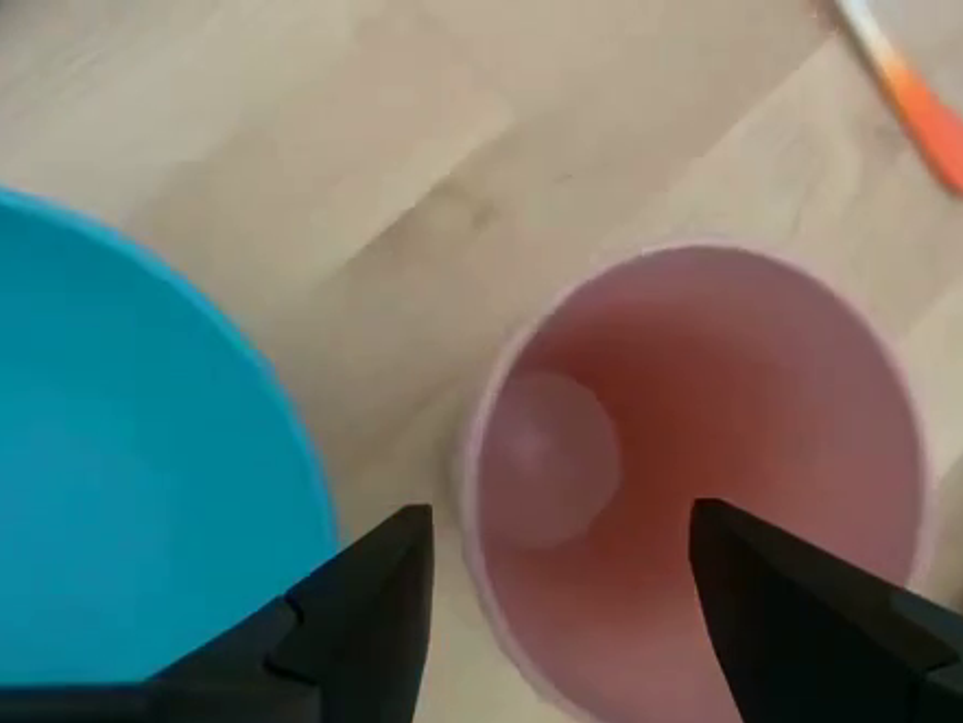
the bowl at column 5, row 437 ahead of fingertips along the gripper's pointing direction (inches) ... 3.1
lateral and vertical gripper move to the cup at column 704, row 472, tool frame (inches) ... right: 1.7, down: 0.9
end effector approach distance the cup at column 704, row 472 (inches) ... 2.5
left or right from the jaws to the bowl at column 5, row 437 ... left
